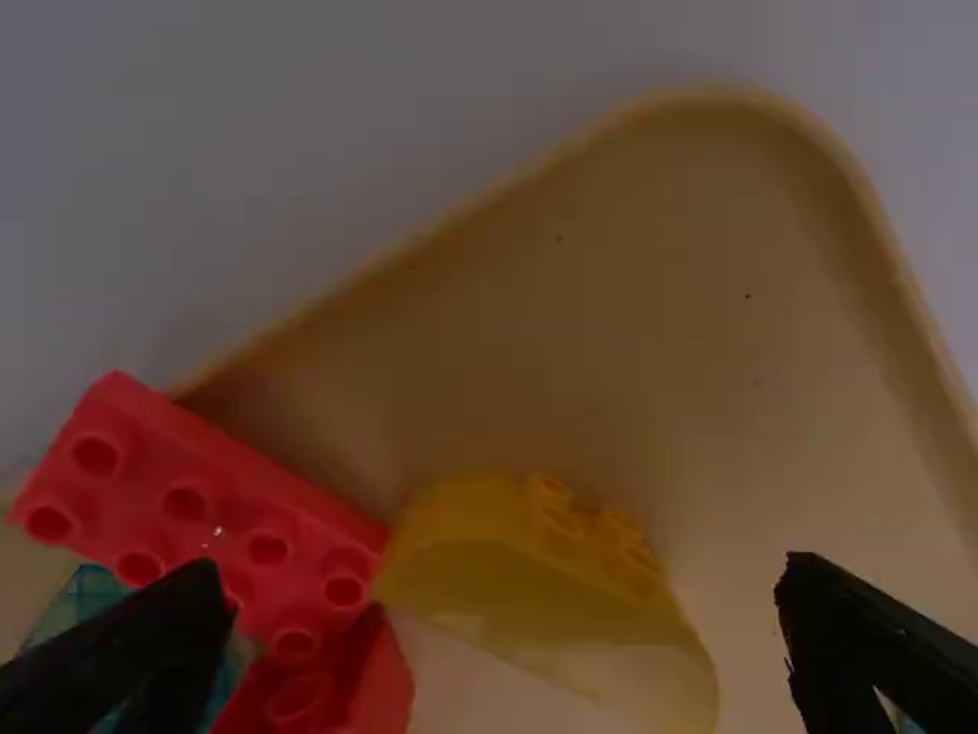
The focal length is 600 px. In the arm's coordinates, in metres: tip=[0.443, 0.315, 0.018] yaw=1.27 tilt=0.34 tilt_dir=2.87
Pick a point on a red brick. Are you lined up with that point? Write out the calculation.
Red brick: at (199, 499)
Where the gripper would land: (505, 576)
Error right in the image ≈ -0.057 m
Error up in the image ≈ 0.011 m
Image right, in the arm's axes = (cos(yaw), sin(yaw)) = (cos(1.27), sin(1.27)) = (0.296, 0.955)
Image up, in the arm's axes = (-sin(yaw), cos(yaw)) = (-0.955, 0.296)
Move = error right × image right + error up × image up = -0.057 × (0.296, 0.955) + 0.011 × (-0.955, 0.296) = (-0.027, -0.051) m
New position = tip + move = (0.443, 0.315) + (-0.027, -0.051) = (0.416, 0.264) m
Distance to move = √((-0.027)² + (-0.051)²) = 0.058 m
Lined up (within 0.02 m)? 0.058 ≥ 0.02, so no
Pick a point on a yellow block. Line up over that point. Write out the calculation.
Yellow block: at (535, 574)
Where the gripper would land: (505, 576)
Error right in the image ≈ 0.005 m
Error up in the image ≈ 0.001 m
Image right, in the arm's axes = (cos(yaw), sin(yaw)) = (cos(1.27), sin(1.27)) = (0.296, 0.955)
Image up, in the arm's axes = (-sin(yaw), cos(yaw)) = (-0.955, 0.296)
Move = error right × image right + error up × image up = 0.005 × (0.296, 0.955) + 0.001 × (-0.955, 0.296) = (0.001, 0.005) m
New position = tip + move = (0.443, 0.315) + (0.001, 0.005) = (0.444, 0.320) m
Distance to move = √(0.001² + 0.005²) = 0.005 m
Lined up before moving (within 0.02 m)? 0.005 < 0.02, so yes
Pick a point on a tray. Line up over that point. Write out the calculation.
Tray: at (644, 306)
Where the gripper would land: (505, 576)
Error right in the image ≈ 0.027 m
Error up in the image ≈ 0.045 m
Image right, in the arm's axes = (cos(yaw), sin(yaw)) = (cos(1.27), sin(1.27)) = (0.296, 0.955)
Image up, in the arm's axes = (-sin(yaw), cos(yaw)) = (-0.955, 0.296)
Move = error right × image right + error up × image up = 0.027 × (0.296, 0.955) + 0.045 × (-0.955, 0.296) = (-0.035, 0.039) m
New position = tip + move = (0.443, 0.315) + (-0.035, 0.039) = (0.408, 0.354) m
Distance to move = √((-0.035)² + 0.039²) = 0.052 m
Lined up before moving (within 0.02 m)? 0.052 ≥ 0.02, so no
